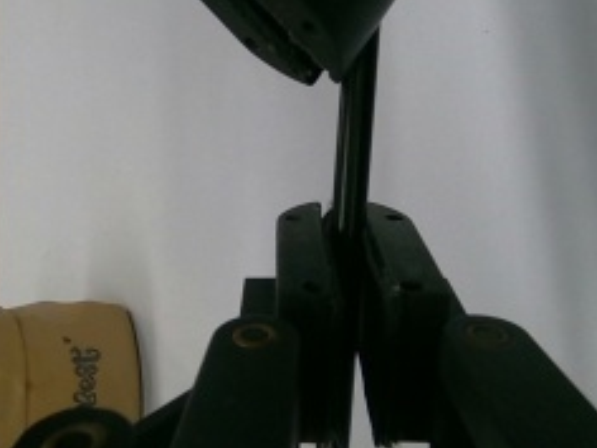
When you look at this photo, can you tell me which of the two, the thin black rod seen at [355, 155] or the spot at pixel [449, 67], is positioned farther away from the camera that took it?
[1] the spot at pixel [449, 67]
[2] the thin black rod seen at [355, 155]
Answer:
[1] the spot at pixel [449, 67]
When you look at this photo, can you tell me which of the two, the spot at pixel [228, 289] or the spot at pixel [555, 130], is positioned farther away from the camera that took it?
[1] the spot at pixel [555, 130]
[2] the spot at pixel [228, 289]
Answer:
[2] the spot at pixel [228, 289]
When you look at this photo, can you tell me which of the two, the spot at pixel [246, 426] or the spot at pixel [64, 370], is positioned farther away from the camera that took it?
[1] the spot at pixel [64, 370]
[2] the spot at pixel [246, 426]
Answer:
[1] the spot at pixel [64, 370]
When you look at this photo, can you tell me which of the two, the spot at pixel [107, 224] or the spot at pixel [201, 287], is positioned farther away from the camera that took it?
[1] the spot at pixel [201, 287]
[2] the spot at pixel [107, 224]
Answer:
[2] the spot at pixel [107, 224]
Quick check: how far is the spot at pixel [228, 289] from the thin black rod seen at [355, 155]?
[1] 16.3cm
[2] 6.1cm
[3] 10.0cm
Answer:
[1] 16.3cm
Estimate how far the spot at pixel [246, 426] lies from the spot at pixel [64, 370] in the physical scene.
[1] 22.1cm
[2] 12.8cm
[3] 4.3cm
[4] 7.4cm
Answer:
[1] 22.1cm
